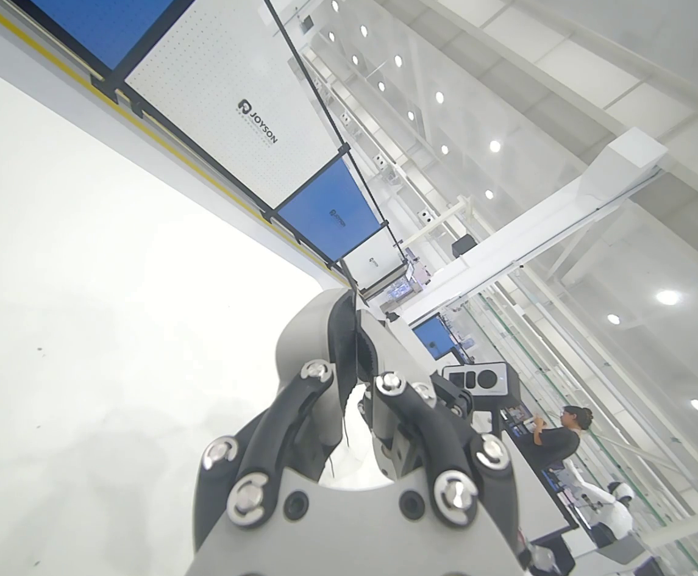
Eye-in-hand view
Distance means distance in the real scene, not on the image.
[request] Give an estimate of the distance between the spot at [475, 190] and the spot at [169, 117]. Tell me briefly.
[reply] Close to 4.86 metres.
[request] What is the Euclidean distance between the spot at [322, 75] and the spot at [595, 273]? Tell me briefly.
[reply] Best guess: 6.37 metres.
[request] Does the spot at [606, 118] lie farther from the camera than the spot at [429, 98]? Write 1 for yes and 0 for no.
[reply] 0
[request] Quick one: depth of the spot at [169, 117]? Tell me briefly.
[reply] 1.70 metres from the camera.
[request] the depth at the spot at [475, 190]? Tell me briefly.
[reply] It's about 5.13 metres away.
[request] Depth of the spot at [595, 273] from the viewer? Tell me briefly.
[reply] 3.96 metres, roughly.
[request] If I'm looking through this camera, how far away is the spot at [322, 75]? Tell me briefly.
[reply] Around 6.21 metres.
